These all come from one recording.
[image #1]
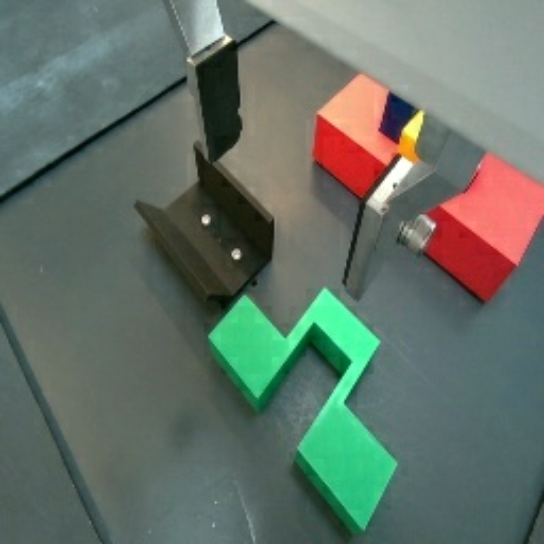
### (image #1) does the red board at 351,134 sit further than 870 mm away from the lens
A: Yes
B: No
B

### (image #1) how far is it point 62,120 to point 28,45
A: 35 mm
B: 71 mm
B

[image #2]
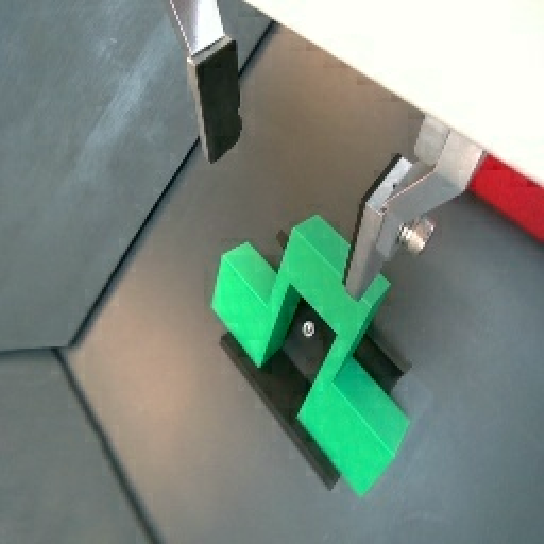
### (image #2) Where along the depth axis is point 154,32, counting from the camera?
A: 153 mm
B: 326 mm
B

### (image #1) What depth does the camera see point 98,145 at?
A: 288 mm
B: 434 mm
B

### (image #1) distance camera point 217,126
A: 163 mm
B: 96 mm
A

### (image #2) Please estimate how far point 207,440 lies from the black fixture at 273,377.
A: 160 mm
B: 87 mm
B

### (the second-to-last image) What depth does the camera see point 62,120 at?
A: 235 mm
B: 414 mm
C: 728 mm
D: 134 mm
B

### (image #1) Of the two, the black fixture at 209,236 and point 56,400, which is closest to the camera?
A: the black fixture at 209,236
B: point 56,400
B

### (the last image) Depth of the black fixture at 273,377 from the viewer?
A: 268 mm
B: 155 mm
A

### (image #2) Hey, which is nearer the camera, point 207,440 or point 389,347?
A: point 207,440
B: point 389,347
B

